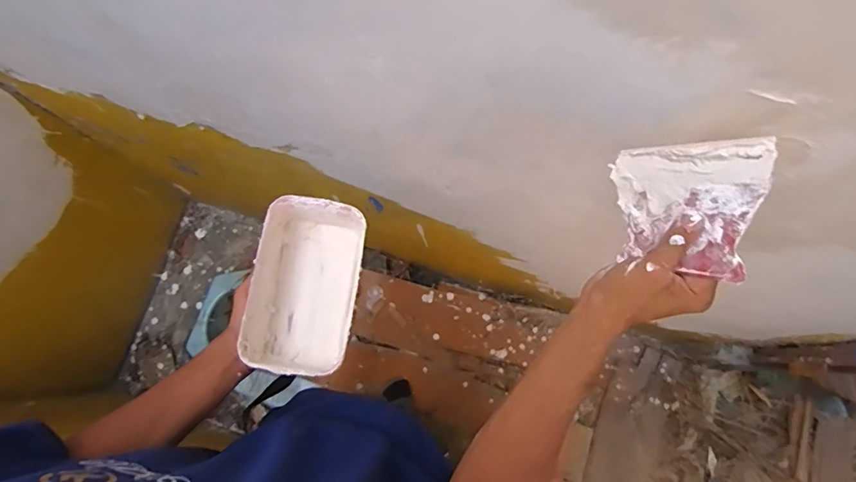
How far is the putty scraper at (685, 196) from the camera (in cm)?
38.0
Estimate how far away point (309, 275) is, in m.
0.49
